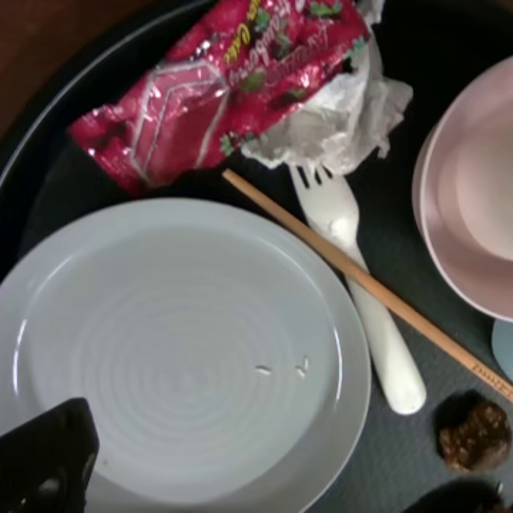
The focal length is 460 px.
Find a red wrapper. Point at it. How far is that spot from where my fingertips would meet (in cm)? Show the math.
Where the fingertips would meet: pixel (319, 421), depth ~ 9.5 cm
Red wrapper: pixel (224, 86), depth ~ 20.3 cm
Ahead = object depth - fingertip depth = 20.3 - 9.5 = 10.8 cm
Right of the fingertips ~ -4.3 cm
Down from the fingertips ~ -10.9 cm
Straight-line distance = sqrt(ahead**2 + right**2 + down**2) = sqrt(10.8**2 + (-4.3)**2 + (-10.9)**2) = 15.9 cm
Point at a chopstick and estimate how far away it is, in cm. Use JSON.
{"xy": [436, 335], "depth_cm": 25.3}
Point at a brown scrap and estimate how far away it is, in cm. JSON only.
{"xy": [475, 431], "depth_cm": 26.4}
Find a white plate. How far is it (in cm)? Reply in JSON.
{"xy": [173, 372], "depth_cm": 24.1}
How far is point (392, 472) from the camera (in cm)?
27.3
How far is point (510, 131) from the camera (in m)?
0.184
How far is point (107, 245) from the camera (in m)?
0.214
